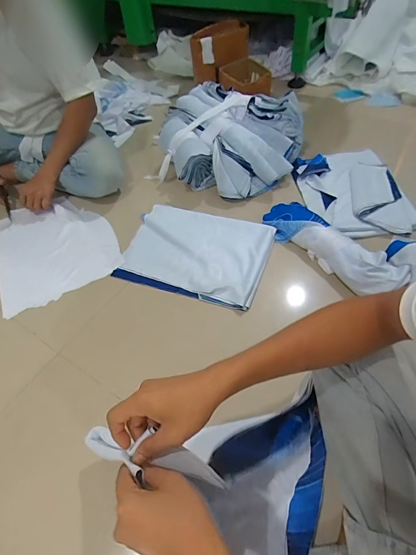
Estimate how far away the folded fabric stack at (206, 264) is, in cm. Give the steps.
Edge pixels: (138, 230), (263, 272)
Physical size ≈ 37.0 cm
Size in the image = sqrt((263 - 138)^2 + (272 - 230)^2) = 132 px
Focal length ≈ 330 px
Distance from the camera = focal length * physical size / size in the image = 330 * 37.0 / 132 = 92.5 cm
